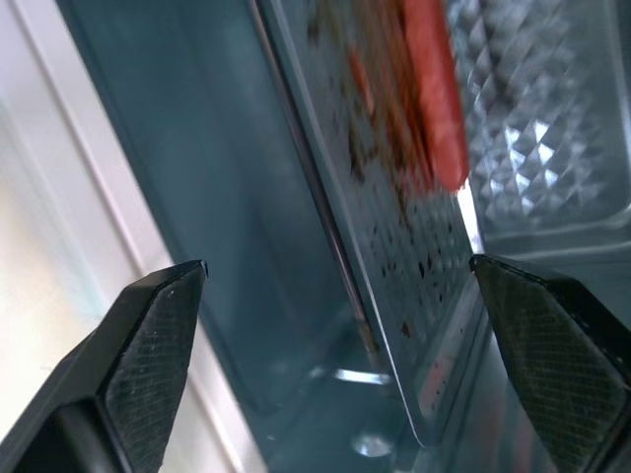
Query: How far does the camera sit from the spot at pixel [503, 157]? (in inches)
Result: about 10.4 inches
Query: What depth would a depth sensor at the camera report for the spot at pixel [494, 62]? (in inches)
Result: about 9.4 inches
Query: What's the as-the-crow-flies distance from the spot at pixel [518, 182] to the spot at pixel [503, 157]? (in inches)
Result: about 0.8 inches
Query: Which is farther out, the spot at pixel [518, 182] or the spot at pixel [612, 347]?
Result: the spot at pixel [518, 182]
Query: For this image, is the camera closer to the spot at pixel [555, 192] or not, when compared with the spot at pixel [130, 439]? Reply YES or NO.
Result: NO
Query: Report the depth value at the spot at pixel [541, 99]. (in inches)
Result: about 9.3 inches
